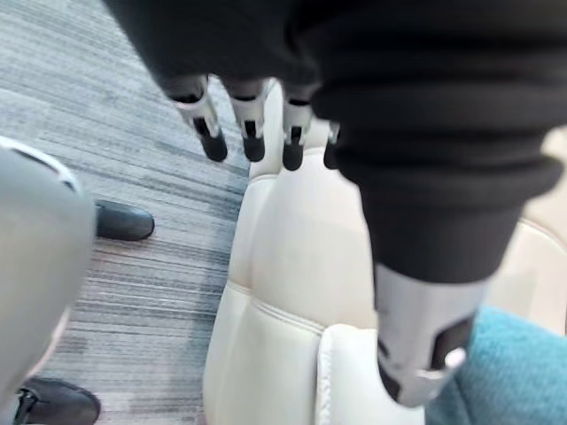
| closer to camera (the point at (302, 309) vs the point at (369, 370)) | The point at (369, 370) |
| the point at (551, 334) vs the point at (522, 283) nearer camera | The point at (551, 334) |
| the point at (288, 123) distance from lens | 14.6 centimeters |
| the point at (153, 196) z distance from camera | 53.3 centimeters |
| the point at (120, 393) range from camera | 48.1 centimeters |
